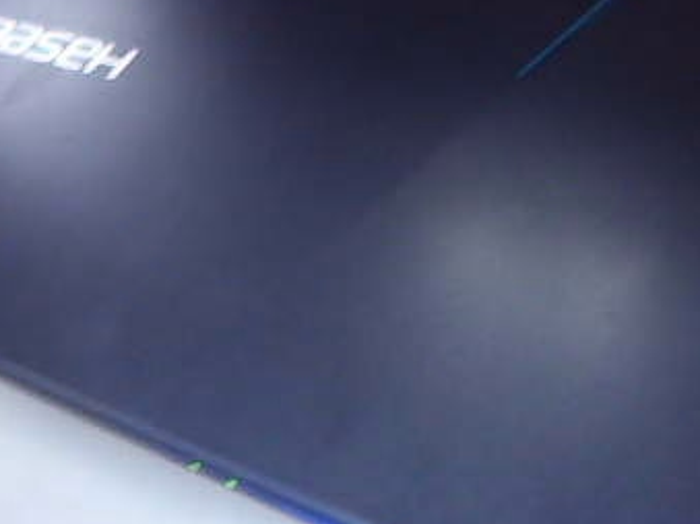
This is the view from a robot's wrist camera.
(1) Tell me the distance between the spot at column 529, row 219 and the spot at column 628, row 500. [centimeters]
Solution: about 5.3 centimetres
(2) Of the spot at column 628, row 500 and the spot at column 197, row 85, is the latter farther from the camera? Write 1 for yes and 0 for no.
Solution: 1
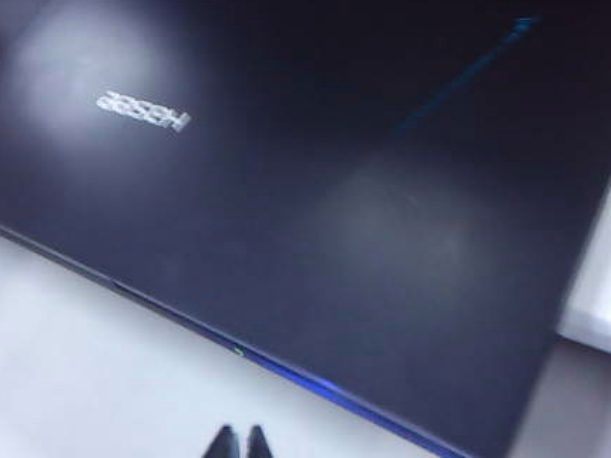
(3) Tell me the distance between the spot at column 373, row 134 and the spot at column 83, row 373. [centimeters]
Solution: about 16.2 centimetres
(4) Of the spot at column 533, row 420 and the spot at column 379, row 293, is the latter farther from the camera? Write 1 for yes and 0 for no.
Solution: 0
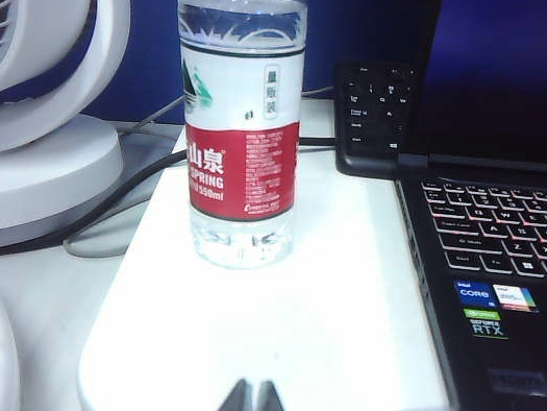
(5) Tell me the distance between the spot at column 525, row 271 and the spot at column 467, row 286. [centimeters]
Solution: about 3.9 centimetres
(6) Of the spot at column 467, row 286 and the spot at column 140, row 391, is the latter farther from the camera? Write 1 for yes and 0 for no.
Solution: 0
